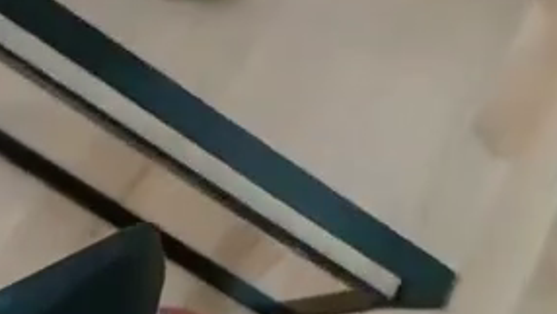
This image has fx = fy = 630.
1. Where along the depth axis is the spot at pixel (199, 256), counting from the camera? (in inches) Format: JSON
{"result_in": 13.3}
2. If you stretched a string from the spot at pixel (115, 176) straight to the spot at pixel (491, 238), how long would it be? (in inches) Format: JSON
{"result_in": 9.0}
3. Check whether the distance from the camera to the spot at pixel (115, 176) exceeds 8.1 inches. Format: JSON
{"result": true}
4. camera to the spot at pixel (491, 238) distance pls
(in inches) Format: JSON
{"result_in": 15.3}
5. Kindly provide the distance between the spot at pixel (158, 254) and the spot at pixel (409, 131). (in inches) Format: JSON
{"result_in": 5.2}
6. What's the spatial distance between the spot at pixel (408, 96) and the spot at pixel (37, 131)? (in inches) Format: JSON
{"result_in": 7.8}
